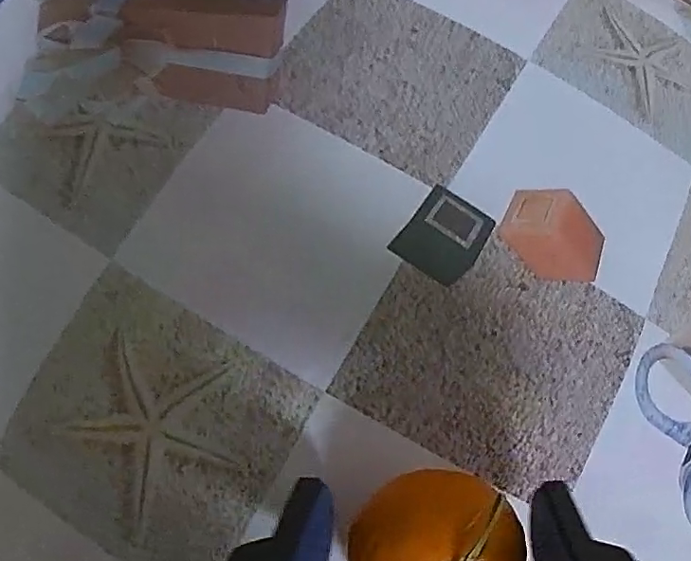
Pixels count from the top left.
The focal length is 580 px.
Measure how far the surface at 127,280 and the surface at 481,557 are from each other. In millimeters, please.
106 mm.
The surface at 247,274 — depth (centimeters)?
14 cm.
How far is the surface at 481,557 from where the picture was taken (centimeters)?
10 cm.
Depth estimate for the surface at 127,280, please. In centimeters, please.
14 cm.
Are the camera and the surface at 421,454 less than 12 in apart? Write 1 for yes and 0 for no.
1
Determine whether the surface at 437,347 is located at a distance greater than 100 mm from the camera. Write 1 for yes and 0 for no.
1
